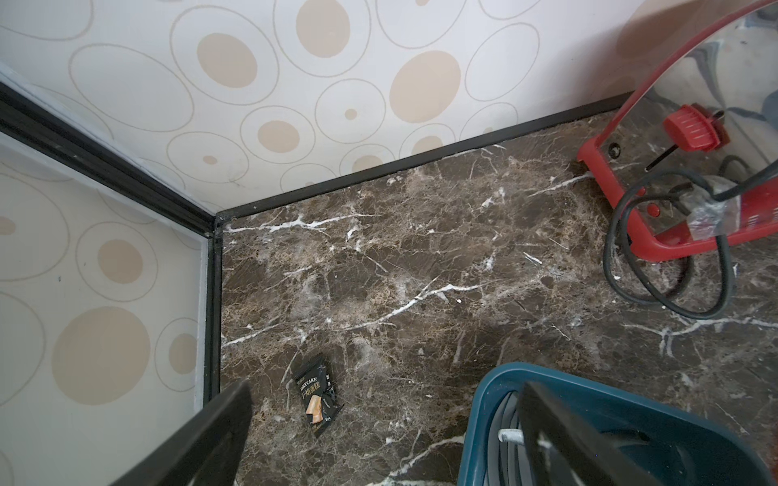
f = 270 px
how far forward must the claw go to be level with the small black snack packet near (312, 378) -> 17.7 centimeters
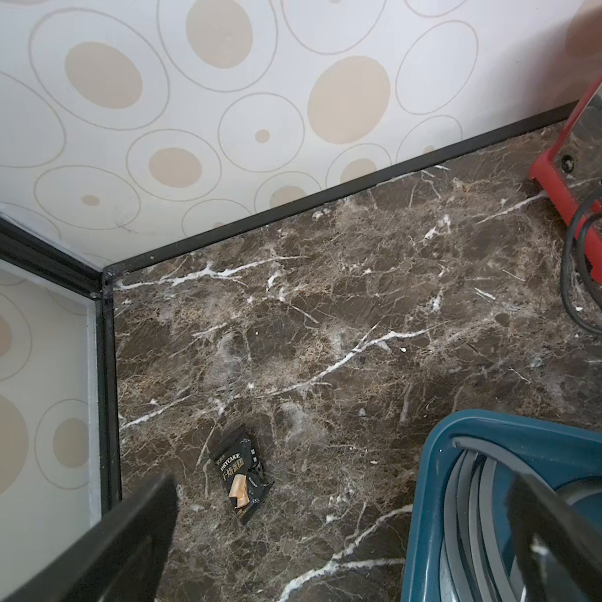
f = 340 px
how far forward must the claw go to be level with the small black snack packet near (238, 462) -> 18.5 centimeters
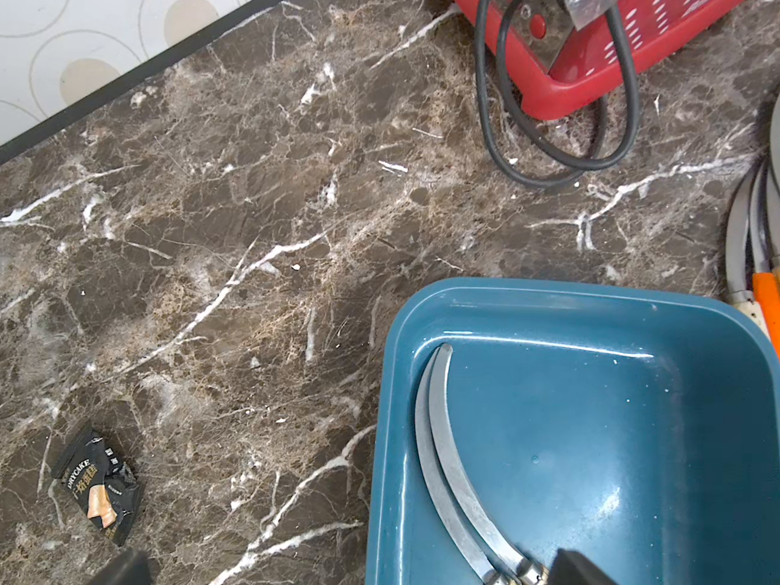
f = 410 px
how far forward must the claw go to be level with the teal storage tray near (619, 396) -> 20.1 centimeters
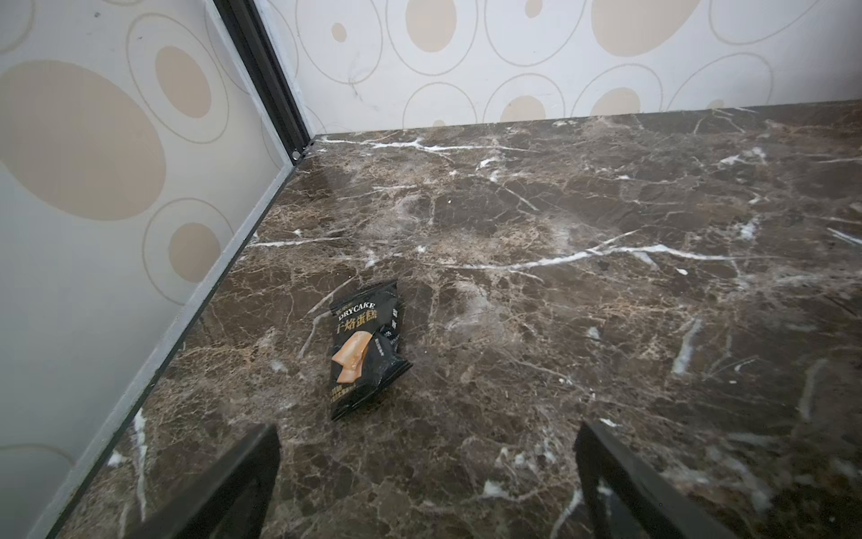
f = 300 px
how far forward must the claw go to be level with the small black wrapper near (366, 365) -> 6.8 centimeters
